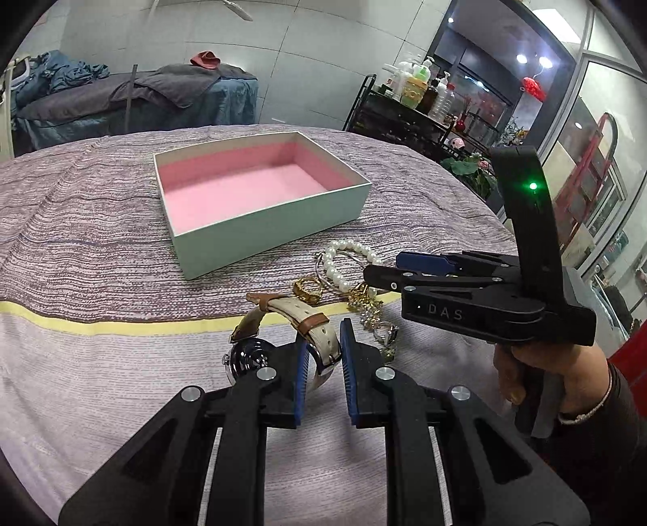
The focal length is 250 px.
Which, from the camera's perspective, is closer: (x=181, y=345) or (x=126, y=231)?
(x=181, y=345)

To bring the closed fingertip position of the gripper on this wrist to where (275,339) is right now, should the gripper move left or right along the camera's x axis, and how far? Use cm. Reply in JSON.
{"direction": "left", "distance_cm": 3.2}

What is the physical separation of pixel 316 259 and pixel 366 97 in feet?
2.564

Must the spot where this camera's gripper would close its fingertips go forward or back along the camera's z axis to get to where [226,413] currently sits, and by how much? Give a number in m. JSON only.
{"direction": "back", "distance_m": 0.073}

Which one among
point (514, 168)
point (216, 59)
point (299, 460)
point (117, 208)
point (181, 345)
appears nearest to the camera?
point (514, 168)

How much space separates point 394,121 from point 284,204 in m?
0.804

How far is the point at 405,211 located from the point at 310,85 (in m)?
1.175

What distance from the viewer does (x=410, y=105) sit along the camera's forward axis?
2.442 feet

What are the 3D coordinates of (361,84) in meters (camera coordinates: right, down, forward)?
(0.205, -0.940, 1.073)

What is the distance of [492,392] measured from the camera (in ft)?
0.511

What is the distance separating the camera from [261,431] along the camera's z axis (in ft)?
0.182

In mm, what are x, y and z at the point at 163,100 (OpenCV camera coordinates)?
(-511, -516, 553)

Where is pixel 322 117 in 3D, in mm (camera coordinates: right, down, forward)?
(-2, -798, 1224)

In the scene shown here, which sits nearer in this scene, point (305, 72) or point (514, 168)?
point (514, 168)

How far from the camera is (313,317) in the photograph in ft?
0.343

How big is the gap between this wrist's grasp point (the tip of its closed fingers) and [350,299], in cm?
7.6

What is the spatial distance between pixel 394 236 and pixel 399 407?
0.233 metres

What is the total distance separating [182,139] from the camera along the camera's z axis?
1.119 ft

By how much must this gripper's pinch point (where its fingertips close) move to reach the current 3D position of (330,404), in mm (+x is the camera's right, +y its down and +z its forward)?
(5, 55, 8)

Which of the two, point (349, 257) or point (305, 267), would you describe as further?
point (349, 257)

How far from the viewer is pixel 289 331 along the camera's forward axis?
17.2 cm

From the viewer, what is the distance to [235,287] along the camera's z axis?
0.610ft

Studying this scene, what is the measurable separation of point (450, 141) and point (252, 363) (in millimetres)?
4490

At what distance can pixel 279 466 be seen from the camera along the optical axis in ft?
0.335

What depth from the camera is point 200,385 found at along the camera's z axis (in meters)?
0.126

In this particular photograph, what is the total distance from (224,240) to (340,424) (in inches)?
5.93

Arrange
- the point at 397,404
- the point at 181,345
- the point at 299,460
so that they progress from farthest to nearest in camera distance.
1. the point at 181,345
2. the point at 299,460
3. the point at 397,404
